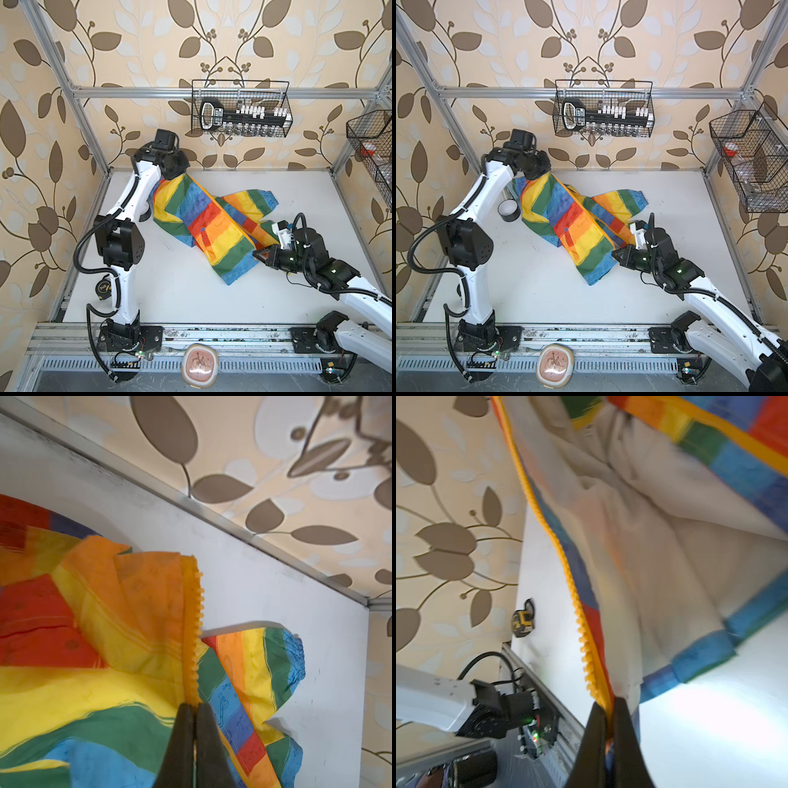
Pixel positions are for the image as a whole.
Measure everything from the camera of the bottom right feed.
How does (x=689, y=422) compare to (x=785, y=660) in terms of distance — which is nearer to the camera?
(x=785, y=660)

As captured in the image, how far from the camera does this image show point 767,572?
0.173m

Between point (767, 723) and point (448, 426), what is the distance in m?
0.856

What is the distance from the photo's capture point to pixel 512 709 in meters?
0.456

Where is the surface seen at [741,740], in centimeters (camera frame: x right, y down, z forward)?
(13.0, 12.0, 18.3)

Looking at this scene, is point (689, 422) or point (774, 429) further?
point (689, 422)

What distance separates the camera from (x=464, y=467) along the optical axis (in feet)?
2.102

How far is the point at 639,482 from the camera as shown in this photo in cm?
26.5

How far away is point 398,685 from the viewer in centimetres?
33.3

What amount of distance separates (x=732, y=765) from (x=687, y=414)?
0.318m

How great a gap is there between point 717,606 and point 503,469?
73.2cm

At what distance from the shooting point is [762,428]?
0.162 metres

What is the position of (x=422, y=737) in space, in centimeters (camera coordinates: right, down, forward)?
(-47.0, 38.0, 66.3)

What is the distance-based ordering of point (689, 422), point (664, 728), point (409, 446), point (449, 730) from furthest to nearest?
1. point (409, 446)
2. point (449, 730)
3. point (664, 728)
4. point (689, 422)

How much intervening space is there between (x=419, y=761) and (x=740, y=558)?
0.877 metres

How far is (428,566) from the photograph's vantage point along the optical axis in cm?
62.5

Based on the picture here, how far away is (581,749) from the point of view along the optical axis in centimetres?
6.7

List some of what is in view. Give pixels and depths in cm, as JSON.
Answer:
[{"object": "zipper tape", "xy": [579, 606], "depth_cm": 10.1}]
